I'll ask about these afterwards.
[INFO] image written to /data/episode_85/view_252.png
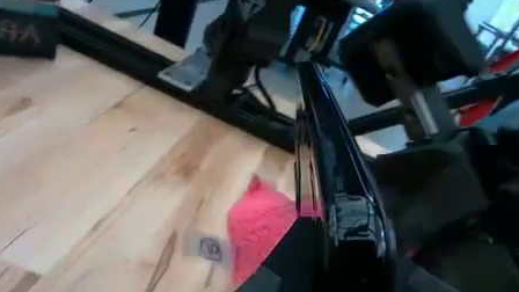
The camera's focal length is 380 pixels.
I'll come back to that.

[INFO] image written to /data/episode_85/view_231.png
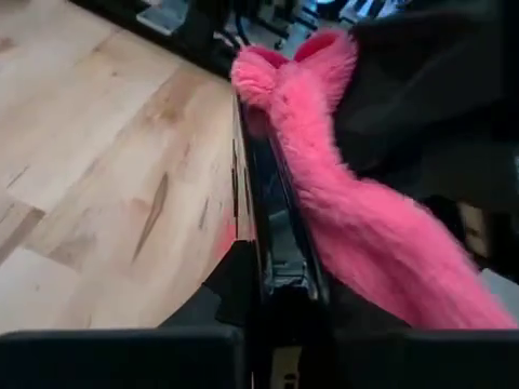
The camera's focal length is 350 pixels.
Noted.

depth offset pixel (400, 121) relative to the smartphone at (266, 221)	0.042 meters.
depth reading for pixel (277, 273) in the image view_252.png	0.069 meters.
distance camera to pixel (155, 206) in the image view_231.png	0.297 meters.
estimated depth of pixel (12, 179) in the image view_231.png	0.251 meters.
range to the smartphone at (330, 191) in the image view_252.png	0.078 meters.
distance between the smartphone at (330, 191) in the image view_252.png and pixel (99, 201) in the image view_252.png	0.322 meters.
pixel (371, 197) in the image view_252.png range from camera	0.075 meters.
